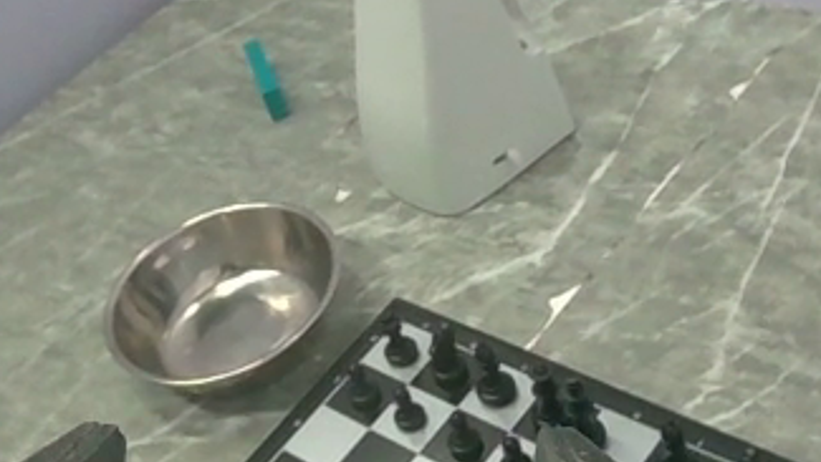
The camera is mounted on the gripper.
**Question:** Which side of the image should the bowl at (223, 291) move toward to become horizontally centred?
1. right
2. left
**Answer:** 1

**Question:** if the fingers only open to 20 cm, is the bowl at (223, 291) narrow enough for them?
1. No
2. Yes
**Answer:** 2

